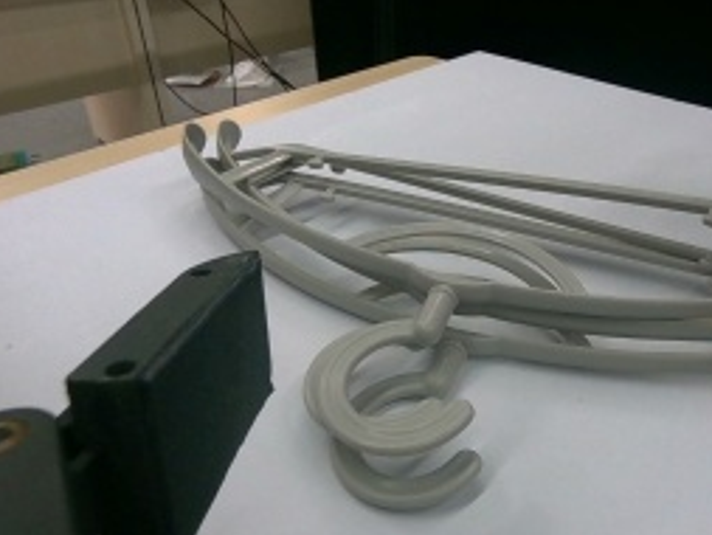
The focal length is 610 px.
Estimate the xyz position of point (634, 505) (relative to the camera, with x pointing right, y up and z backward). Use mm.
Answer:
(104, -89, -217)

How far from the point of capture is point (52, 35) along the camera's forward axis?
1.551 metres

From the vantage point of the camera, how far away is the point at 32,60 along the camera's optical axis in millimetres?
1558

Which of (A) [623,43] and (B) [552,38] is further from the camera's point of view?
(B) [552,38]

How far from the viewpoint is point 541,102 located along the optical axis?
0.558 m

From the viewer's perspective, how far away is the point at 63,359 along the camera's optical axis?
0.310m

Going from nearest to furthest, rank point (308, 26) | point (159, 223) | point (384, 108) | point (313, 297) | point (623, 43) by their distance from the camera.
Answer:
point (313, 297) < point (159, 223) < point (384, 108) < point (623, 43) < point (308, 26)

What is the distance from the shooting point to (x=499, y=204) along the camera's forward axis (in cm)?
37.0

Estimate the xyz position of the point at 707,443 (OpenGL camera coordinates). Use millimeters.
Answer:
(145, -73, -235)

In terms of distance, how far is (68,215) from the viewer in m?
0.425

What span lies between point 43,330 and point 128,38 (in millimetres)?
1509

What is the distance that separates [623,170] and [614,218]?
0.074 meters

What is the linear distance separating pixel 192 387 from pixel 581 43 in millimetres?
1210

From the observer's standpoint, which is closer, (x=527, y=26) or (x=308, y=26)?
(x=527, y=26)

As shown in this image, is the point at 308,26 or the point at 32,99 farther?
the point at 308,26

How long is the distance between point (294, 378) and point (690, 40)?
97.8 cm

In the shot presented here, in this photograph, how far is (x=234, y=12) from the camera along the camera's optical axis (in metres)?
1.743

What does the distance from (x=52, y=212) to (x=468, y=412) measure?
1.059ft

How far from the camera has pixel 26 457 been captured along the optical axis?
65 mm

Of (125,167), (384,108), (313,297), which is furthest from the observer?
(384,108)

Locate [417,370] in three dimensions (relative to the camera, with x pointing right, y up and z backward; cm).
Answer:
(3.0, -4.7, -28.4)

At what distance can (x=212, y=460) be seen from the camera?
82mm

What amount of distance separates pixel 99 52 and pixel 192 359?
5.756 feet
